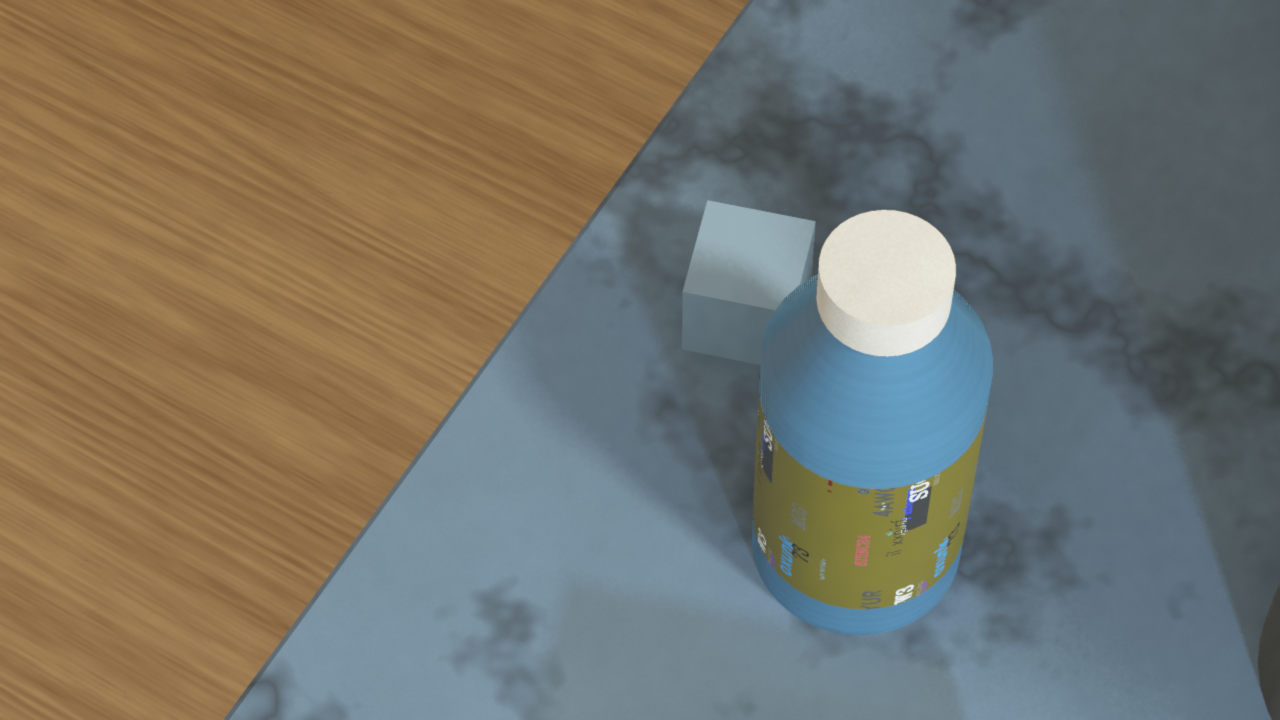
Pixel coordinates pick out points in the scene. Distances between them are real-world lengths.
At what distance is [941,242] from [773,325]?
0.051 meters

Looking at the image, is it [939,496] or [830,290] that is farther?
[939,496]

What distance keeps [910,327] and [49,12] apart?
1190 millimetres

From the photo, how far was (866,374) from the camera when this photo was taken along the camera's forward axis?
2.246 feet

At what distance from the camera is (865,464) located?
27.46 inches

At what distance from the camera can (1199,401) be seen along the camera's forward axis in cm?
80.8

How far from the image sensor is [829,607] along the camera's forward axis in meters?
0.763

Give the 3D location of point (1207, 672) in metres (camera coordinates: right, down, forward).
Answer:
(0.142, 0.078, 0.768)

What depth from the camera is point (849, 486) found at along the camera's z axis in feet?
2.322

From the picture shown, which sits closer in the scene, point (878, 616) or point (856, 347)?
point (856, 347)

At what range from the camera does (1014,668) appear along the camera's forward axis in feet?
2.524

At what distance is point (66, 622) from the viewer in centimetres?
157.6

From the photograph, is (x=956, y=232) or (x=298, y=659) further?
(x=956, y=232)

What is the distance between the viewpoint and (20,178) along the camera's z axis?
1716mm

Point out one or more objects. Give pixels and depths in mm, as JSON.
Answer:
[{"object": "block", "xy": [741, 278], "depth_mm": 794}]

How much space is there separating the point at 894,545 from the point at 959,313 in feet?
0.218

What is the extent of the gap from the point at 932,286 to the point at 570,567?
0.155 meters

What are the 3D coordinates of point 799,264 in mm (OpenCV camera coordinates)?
(41, -25, 796)
